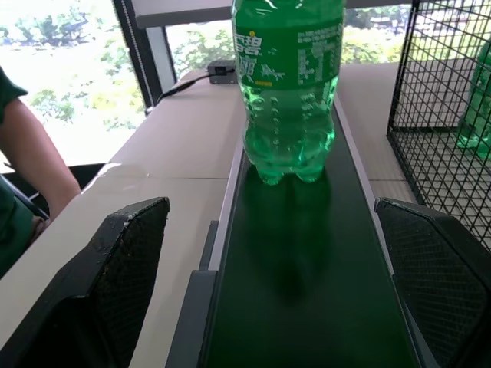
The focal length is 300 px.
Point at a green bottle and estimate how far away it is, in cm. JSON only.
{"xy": [288, 40], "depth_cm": 16.1}
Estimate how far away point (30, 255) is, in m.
0.286
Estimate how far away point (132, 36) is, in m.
0.891
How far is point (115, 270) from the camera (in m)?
0.063
